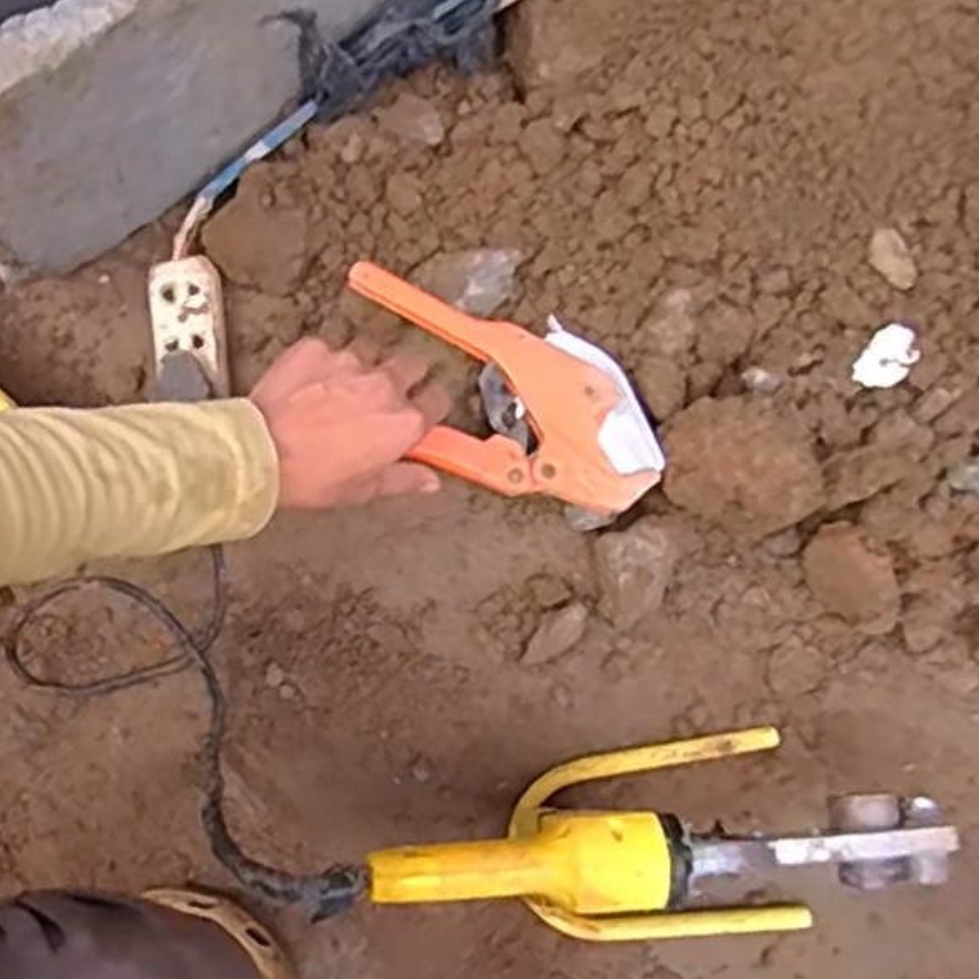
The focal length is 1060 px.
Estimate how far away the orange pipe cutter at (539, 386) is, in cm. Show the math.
Edge pixels: (351, 268), (655, 484)
True span across the line of sight ~ 22.5 cm
Span in the image = sqrt((655 - 351)**2 + (484 - 268)**2) = 373 px
Depth = focal length * true span / span in the image = 1060 * 22.5 / 373 = 63.9 cm
